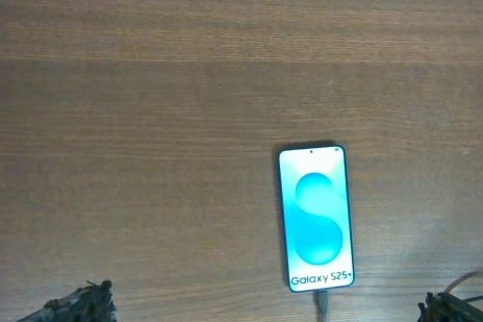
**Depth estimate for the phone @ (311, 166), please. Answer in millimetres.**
Its depth is about 373 mm.

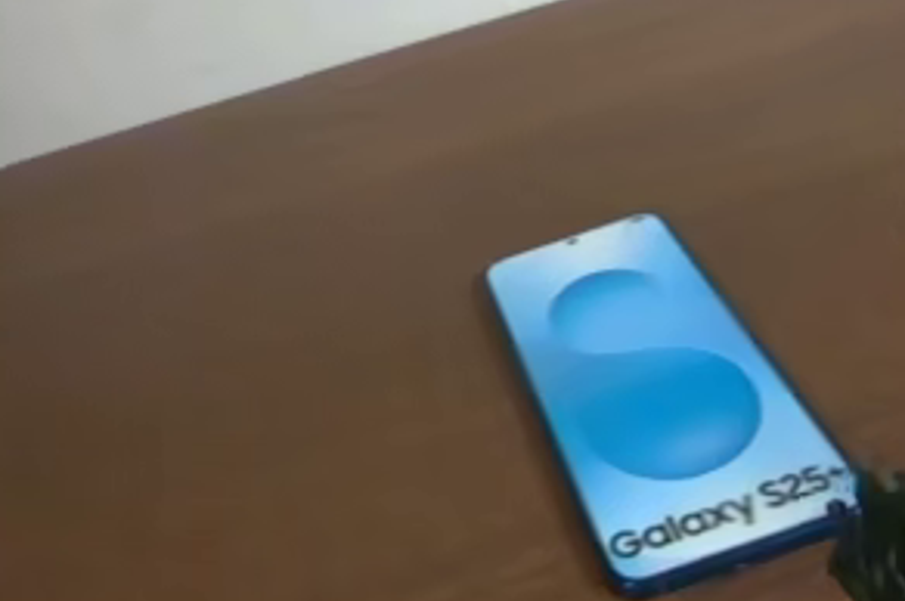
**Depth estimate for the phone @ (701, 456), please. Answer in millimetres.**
Its depth is about 300 mm.

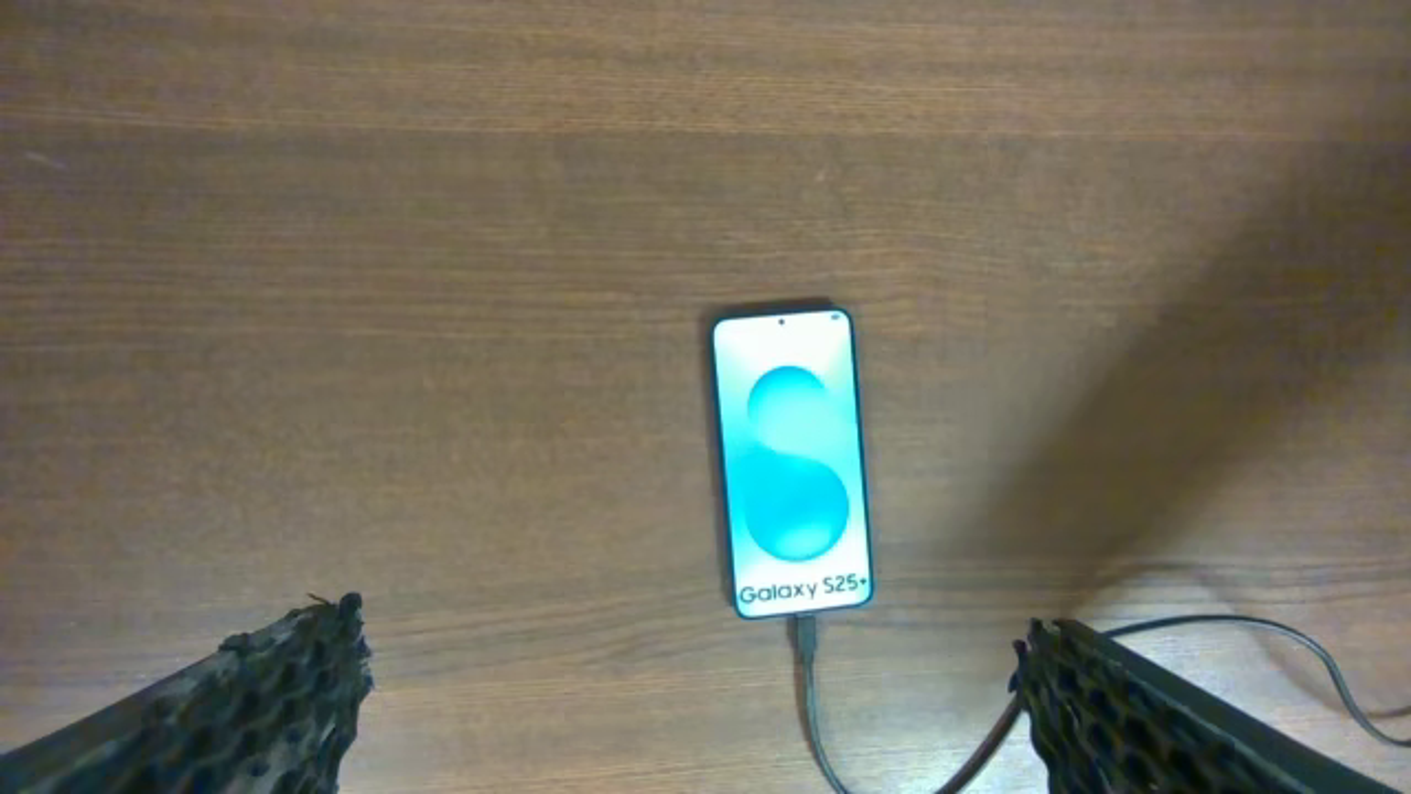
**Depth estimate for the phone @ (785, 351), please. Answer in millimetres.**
Its depth is about 373 mm.

